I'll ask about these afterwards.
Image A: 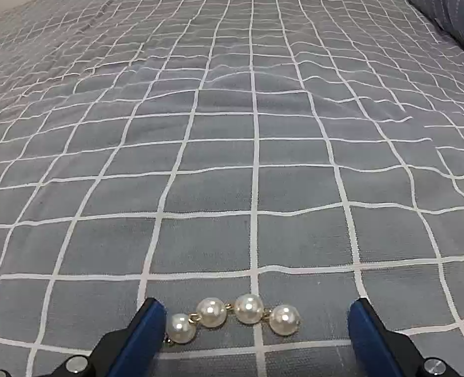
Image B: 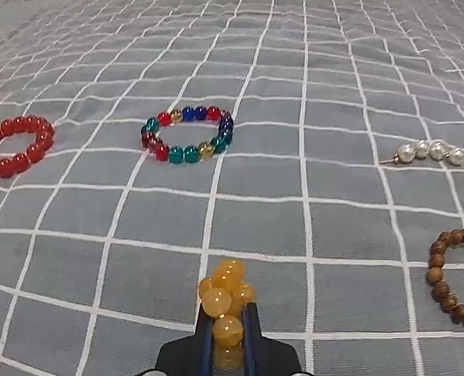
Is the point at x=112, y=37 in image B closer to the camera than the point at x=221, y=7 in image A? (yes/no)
Yes.
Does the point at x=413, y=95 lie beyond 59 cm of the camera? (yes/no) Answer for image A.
No.
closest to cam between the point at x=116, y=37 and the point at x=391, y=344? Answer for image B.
The point at x=391, y=344.
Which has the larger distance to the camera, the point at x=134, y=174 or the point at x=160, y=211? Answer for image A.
The point at x=134, y=174.
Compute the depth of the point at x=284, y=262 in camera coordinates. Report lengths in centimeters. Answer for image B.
15.7 cm.
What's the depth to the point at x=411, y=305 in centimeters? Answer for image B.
13.9 cm.
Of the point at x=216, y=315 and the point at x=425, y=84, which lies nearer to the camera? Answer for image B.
The point at x=216, y=315.
